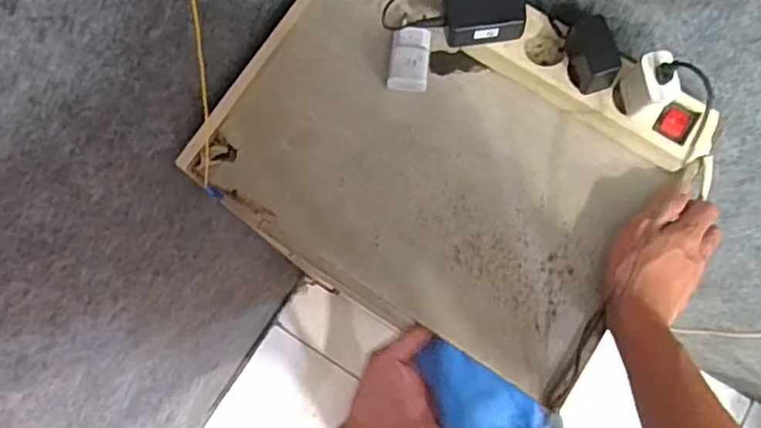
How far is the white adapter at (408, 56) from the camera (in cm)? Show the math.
Endpoints: (412, 27), (405, 91)
Actual size ≈ 6.0 cm
Apparent size = √((412 - 405)² + (91 - 27)²) = 64 px
Focal length ≈ 620 px
Depth = focal length · actual size / apparent size = 620 · 6.0 / 64 = 58.1 cm
